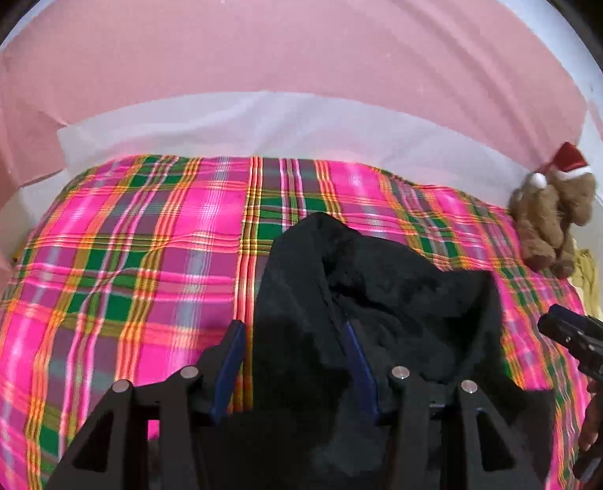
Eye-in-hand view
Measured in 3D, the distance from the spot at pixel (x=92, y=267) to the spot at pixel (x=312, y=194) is 0.387 meters.
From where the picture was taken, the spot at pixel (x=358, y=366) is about 0.081 meters away.
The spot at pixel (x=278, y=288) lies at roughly 0.201 meters from the camera.
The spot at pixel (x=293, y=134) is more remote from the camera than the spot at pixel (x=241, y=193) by 0.084 meters.
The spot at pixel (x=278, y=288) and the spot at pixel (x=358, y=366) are 0.127 meters apart.
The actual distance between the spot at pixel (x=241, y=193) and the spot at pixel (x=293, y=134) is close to 0.192 meters.
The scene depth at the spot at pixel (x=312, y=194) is 0.437 meters.
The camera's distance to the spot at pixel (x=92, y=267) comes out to 0.251 meters.
